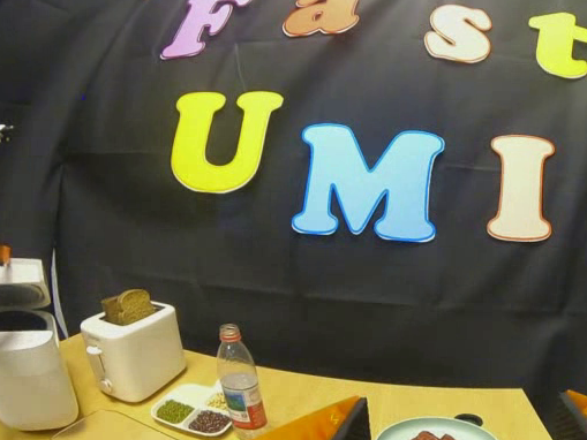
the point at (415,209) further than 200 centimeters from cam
no
